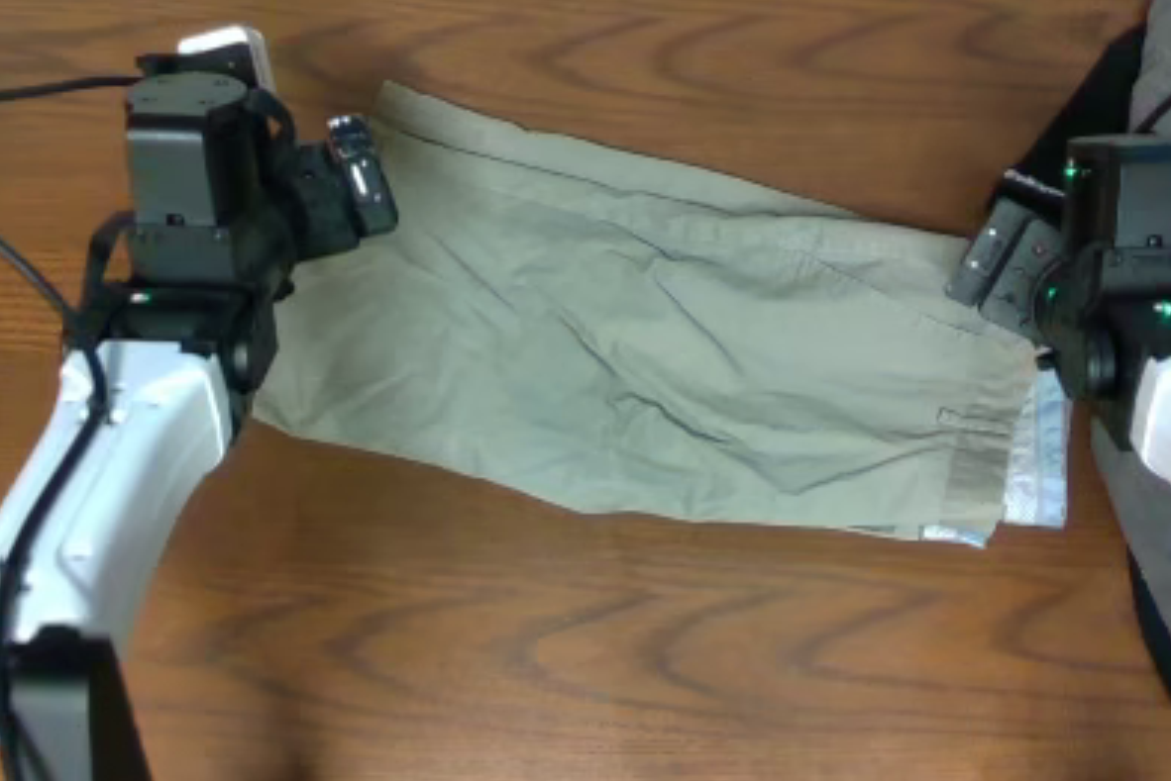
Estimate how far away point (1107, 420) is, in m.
0.650
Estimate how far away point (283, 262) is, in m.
0.722
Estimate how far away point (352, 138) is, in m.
0.766
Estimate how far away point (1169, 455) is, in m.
0.599
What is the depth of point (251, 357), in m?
0.625
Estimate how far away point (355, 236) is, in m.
0.769
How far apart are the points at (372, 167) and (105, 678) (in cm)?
40.3
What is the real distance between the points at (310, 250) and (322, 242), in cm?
1.0
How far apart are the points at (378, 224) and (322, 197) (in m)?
0.041
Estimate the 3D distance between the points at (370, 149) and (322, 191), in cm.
3.8
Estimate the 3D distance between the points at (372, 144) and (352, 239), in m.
0.055
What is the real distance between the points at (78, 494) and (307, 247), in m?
0.301
